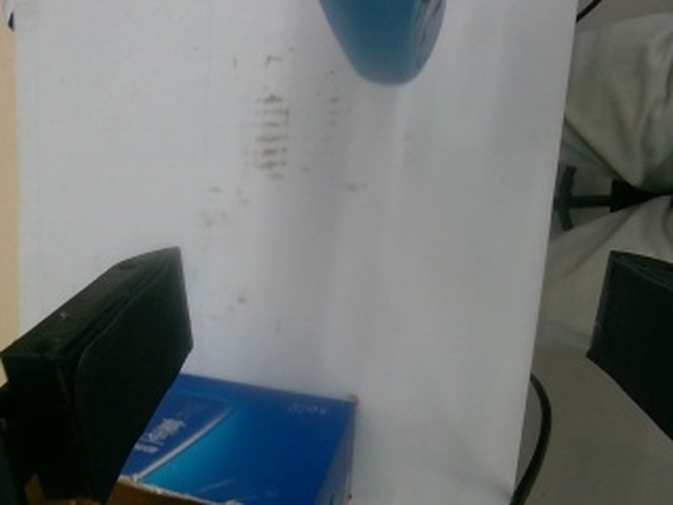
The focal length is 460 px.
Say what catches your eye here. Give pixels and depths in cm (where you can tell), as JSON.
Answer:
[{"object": "box", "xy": [247, 442], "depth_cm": 33.0}, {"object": "bottle", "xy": [383, 36]}]

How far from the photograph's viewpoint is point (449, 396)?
0.391 meters

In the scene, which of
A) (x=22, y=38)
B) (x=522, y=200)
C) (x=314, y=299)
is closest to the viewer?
(x=522, y=200)

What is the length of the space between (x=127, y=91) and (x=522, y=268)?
384mm

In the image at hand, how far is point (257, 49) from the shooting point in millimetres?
394

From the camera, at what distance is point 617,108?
0.470 metres

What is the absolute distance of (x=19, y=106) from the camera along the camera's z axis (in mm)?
448

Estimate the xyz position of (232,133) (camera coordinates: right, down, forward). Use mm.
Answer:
(-92, -105, 406)

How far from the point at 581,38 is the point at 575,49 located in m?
0.014

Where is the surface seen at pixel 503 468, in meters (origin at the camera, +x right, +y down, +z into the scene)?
(0.144, 0.186, 0.388)

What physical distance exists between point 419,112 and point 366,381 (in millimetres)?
235

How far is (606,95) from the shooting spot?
474 millimetres

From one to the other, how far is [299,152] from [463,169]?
13.9cm

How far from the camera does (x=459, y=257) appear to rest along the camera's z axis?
37.7 centimetres

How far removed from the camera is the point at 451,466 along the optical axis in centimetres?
39.7

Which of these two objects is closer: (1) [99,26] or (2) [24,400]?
(2) [24,400]

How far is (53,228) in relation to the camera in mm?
454

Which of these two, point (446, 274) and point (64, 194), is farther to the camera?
point (64, 194)
